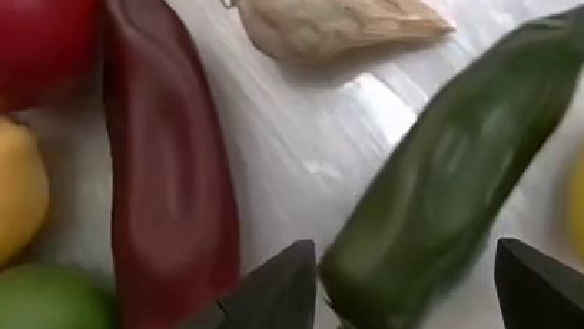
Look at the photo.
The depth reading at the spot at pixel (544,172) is 6.1 inches.
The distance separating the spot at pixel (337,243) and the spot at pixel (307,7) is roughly 3.0 inches.
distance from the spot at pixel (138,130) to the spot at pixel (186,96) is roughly 0.7 inches
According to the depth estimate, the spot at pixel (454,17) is 6.6 inches from the camera.
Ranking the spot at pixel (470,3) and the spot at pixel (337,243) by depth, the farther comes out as the spot at pixel (470,3).
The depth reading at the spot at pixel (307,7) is 6.0 inches.
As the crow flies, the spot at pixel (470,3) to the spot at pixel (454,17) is 0.3 inches.
